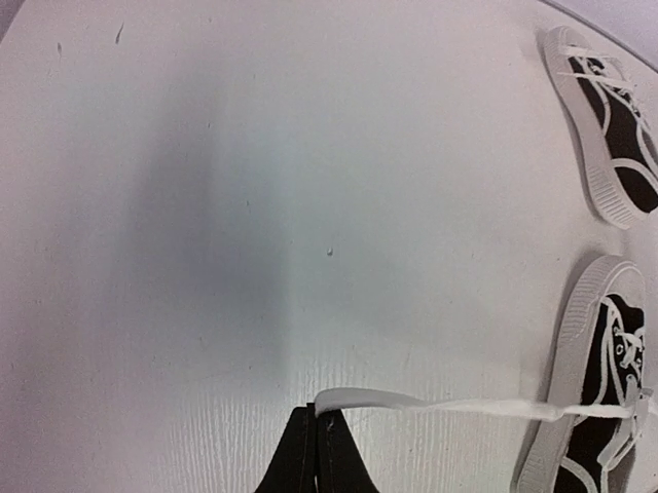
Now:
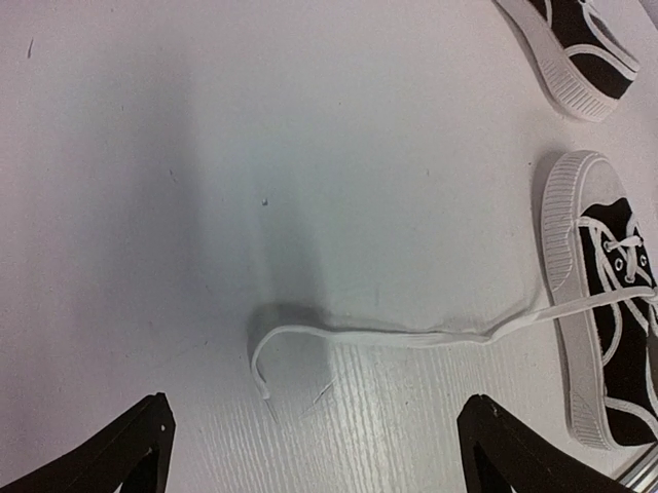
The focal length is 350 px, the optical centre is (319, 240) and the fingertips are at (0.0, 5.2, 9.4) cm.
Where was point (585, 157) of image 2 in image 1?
[619, 263]
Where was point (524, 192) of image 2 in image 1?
[550, 284]
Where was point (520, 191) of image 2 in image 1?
[546, 283]
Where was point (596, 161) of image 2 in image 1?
[628, 268]
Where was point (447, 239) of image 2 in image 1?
[476, 317]
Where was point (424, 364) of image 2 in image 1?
[433, 420]
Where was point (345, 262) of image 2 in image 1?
[388, 323]
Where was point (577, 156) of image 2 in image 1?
[611, 261]
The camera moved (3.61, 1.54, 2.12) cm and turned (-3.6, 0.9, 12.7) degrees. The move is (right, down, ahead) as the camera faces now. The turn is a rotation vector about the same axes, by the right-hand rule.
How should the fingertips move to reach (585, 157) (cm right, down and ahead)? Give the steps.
Match in image 1: (619, 263)
Lens distortion: too large to triangulate
Depth by eye ≈ 20.7 cm
Right of the camera ≈ 20.0 cm
Down from the camera ≈ -6.2 cm
Offset = (right, down, depth) − fingertips = (20.0, -6.2, 20.7) − (0.0, 5.2, 9.4) = (20.0, -11.4, 11.3) cm
Is that point where the fingertips would close? no
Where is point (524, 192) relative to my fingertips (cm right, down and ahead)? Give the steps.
Match in image 1: (550, 284)
Lens distortion: too large to triangulate
Depth by eye ≈ 23.6 cm
Right of the camera ≈ 15.7 cm
Down from the camera ≈ -3.7 cm
Offset = (right, down, depth) − fingertips = (15.7, -3.7, 23.6) − (0.0, 5.2, 9.4) = (15.7, -8.9, 14.2) cm
Is that point where the fingertips would close? no
